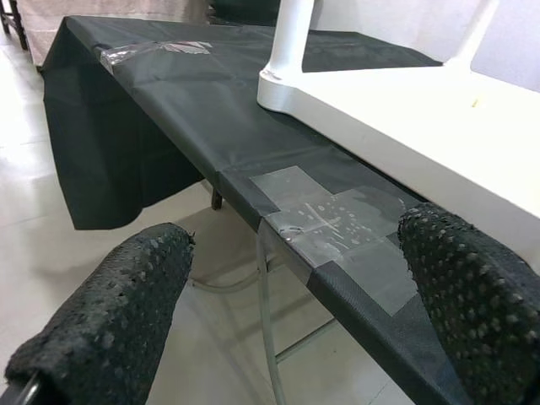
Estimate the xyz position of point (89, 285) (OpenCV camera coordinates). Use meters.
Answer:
(-0.037, 0.016, 0.066)

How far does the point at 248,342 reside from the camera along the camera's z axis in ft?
3.051

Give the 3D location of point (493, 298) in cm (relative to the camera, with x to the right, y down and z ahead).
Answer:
(4.1, 1.8, 6.5)

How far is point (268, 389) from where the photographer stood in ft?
2.750

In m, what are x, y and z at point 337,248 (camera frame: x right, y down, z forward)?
(0.045, 0.035, 0.255)

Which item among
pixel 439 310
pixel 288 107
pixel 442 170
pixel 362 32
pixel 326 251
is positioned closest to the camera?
pixel 439 310

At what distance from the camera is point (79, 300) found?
0.062 meters

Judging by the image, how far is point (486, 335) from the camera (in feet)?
0.215

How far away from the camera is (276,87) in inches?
16.97

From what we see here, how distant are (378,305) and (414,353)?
3.4cm

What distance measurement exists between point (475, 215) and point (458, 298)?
0.880 ft

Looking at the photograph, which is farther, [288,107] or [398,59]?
[398,59]

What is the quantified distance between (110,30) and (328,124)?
0.472 metres

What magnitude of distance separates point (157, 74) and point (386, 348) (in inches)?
17.65

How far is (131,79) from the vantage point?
1.496 ft

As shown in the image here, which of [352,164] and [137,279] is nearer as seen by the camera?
[137,279]

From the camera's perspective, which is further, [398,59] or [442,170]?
[398,59]

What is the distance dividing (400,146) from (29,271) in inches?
42.06

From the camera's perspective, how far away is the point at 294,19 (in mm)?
401

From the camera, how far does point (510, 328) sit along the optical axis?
0.198ft

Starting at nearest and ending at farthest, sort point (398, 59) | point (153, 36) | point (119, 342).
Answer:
1. point (119, 342)
2. point (153, 36)
3. point (398, 59)

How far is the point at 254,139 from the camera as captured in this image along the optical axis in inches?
14.79

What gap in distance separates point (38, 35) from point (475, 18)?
1.163m
